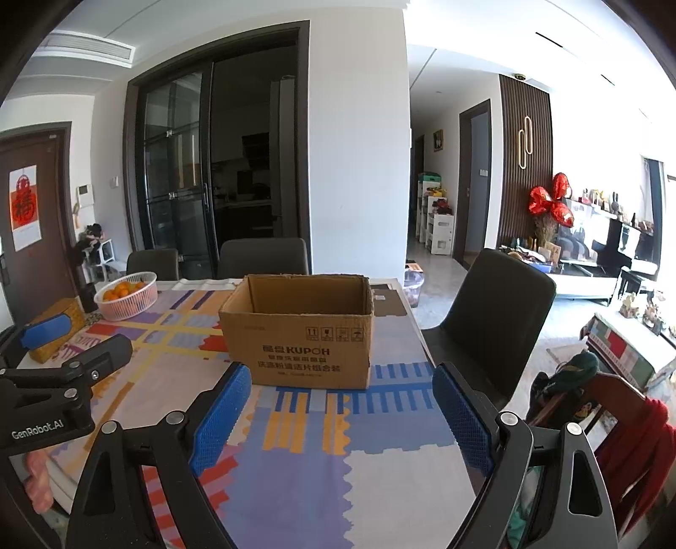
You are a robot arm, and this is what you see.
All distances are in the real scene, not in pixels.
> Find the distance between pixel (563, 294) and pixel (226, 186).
~400.1 centimetres
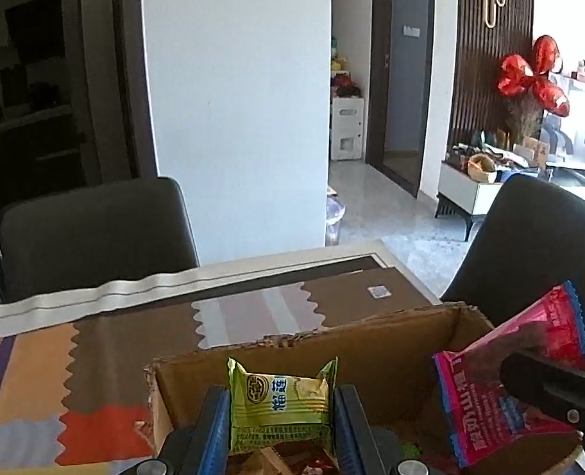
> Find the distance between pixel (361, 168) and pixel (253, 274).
~309.7 centimetres
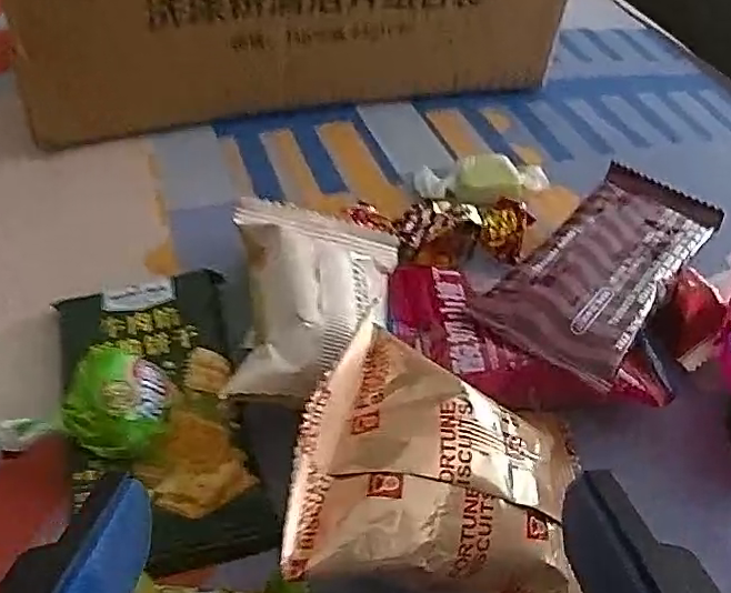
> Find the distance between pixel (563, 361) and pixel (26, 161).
~21.7 centimetres
